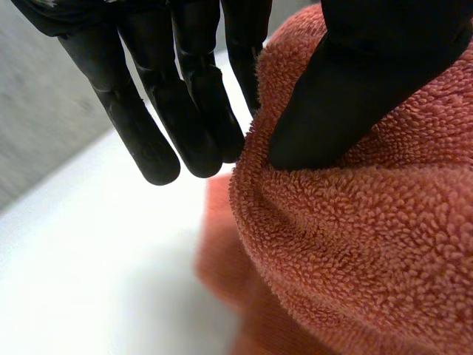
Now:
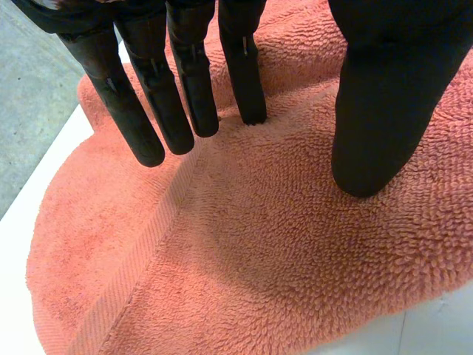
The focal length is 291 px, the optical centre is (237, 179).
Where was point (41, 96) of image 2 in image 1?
out of view
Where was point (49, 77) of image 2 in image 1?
out of view
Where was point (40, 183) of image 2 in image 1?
out of view
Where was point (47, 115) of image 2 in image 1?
out of view
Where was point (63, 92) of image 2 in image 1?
out of view
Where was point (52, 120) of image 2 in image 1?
out of view
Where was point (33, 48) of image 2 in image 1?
out of view
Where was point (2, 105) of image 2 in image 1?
out of view
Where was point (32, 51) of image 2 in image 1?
out of view
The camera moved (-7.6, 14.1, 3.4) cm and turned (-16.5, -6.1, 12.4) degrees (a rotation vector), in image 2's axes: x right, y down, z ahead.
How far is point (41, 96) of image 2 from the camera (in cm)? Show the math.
In image 1: out of view, so can't triangulate
Estimated depth ≈ 47.6 cm
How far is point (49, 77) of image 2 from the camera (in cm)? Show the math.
In image 1: out of view, so can't triangulate
Estimated depth ≈ 48.2 cm
